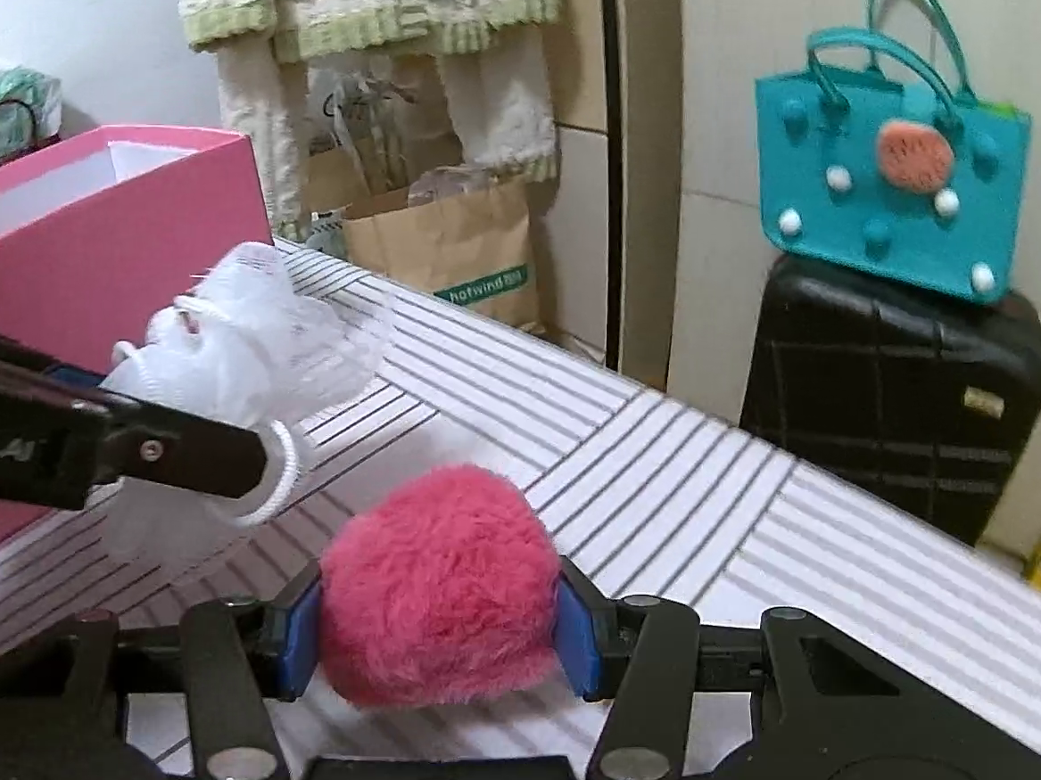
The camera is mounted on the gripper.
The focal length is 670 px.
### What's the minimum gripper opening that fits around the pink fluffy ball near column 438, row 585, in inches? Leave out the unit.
1.8

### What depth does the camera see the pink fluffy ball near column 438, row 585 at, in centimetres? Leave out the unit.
12.2

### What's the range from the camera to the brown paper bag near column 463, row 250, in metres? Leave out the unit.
1.082

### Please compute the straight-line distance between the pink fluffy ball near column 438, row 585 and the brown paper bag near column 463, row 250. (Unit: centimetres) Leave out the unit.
101.3

